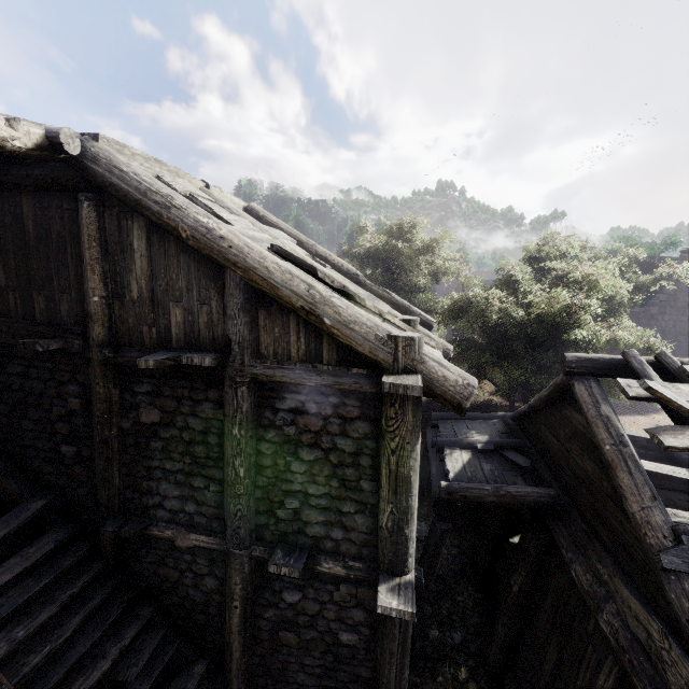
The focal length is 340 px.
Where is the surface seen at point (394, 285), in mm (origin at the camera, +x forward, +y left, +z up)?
(19484, -2831, 3318)

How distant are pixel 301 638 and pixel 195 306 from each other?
5489mm

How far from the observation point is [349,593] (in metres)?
5.14

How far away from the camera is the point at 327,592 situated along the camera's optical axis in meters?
5.30

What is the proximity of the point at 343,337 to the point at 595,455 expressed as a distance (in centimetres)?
487

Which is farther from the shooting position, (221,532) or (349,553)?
(221,532)

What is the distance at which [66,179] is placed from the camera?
5.08 meters

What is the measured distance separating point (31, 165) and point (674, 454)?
15783 millimetres

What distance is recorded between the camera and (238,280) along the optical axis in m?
4.86

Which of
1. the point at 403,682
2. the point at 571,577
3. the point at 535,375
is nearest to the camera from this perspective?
the point at 403,682

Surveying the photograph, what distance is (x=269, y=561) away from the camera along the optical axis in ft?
16.2

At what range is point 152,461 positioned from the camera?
5.66 meters

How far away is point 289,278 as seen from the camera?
4.72 meters

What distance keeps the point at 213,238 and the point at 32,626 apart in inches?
232

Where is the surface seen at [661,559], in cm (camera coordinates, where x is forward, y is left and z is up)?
(406, -374, -253)

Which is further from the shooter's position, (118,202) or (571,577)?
(571,577)

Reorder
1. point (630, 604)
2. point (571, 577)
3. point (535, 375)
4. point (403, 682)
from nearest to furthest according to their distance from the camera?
1. point (630, 604)
2. point (403, 682)
3. point (571, 577)
4. point (535, 375)

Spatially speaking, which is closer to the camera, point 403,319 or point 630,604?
point 630,604

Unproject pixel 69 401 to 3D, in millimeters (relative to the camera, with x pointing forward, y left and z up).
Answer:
(5680, 4535, -932)

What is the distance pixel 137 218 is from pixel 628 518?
8.34m

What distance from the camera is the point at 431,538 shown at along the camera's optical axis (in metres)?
7.66

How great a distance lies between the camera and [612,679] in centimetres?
452

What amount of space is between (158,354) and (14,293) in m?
3.03
